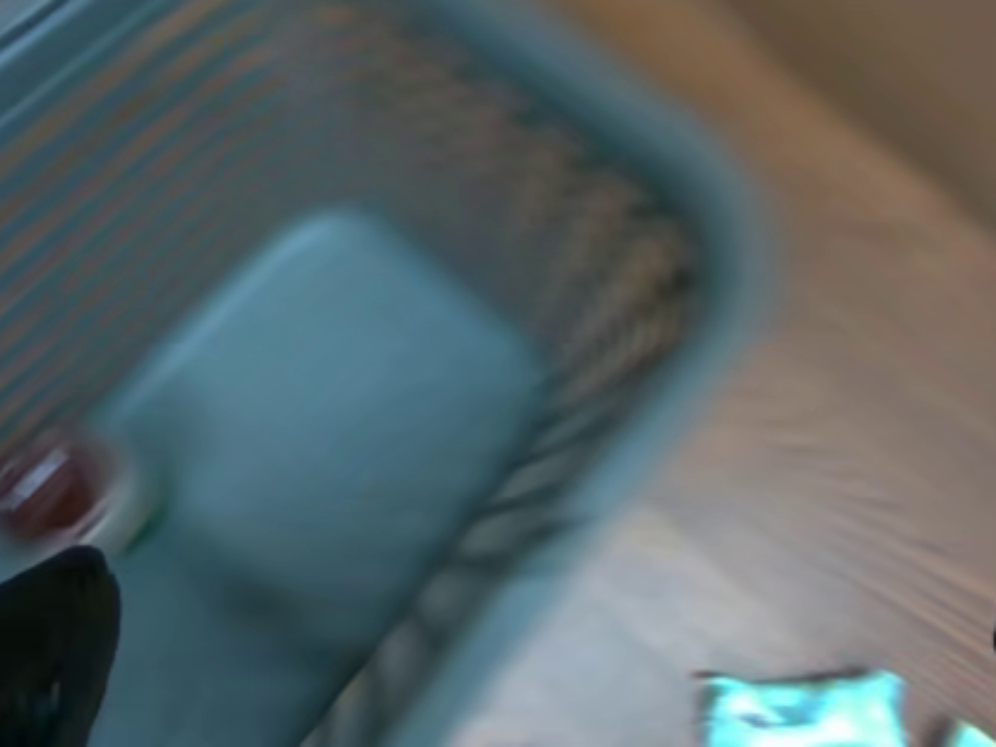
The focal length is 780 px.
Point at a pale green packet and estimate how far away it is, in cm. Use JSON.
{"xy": [826, 712], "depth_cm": 50.4}
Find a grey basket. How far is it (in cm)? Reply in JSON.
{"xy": [255, 78], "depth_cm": 40.5}
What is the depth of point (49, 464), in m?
0.459
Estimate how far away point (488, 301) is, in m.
0.539
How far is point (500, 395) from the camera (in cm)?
52.5
